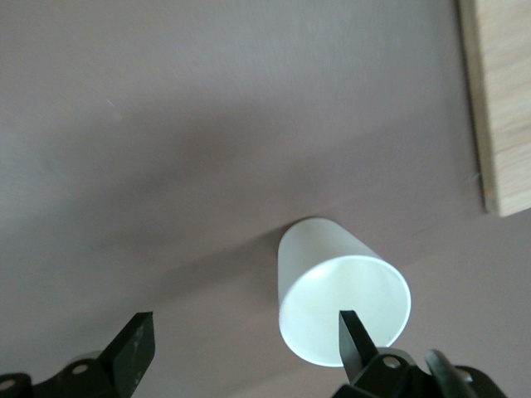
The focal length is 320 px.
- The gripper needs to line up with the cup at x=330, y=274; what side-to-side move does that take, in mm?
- Best guess: 62 millimetres right.
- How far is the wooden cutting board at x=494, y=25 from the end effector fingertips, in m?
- My estimate: 0.245 metres.
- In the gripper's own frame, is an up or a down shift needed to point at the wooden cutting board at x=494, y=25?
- It's up in the gripper's frame.
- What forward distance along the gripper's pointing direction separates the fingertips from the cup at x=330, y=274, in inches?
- Approximately 3.6 inches.
